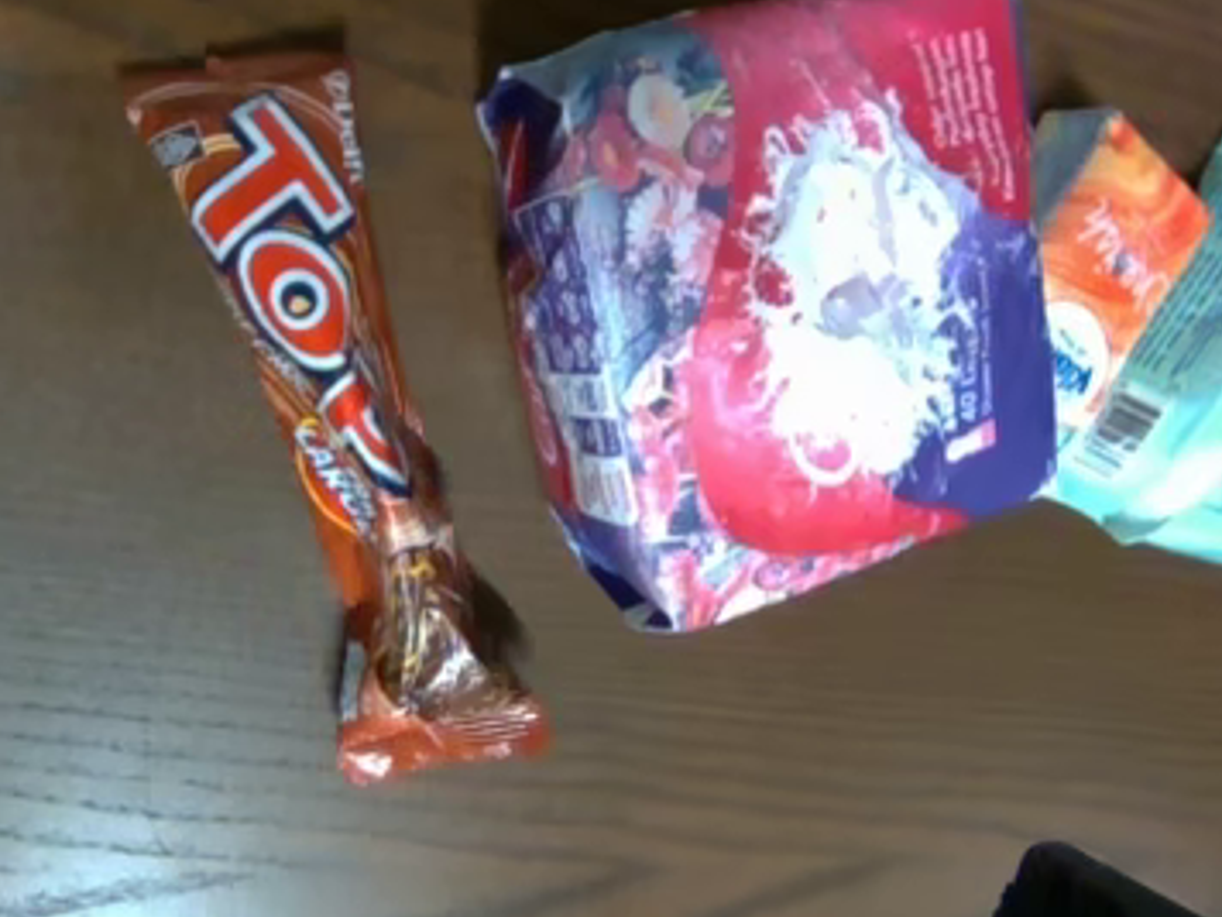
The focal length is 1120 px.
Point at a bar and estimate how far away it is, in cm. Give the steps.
Pixel: (334, 406)
Edges: (225, 42), (435, 764)
Span in the image = sqrt((435 - 225)**2 + (764 - 42)**2) = 752 px
True span ~ 17.6 cm
Depth = focal length * true span / span in the image = 1120 * 17.6 / 752 = 26.2 cm
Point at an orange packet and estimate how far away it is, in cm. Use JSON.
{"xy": [1113, 269], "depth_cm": 29.8}
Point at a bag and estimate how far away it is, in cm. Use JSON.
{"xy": [780, 300], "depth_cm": 23.3}
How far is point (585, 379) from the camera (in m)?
0.24
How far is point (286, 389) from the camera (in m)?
0.24
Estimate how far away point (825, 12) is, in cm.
23.7
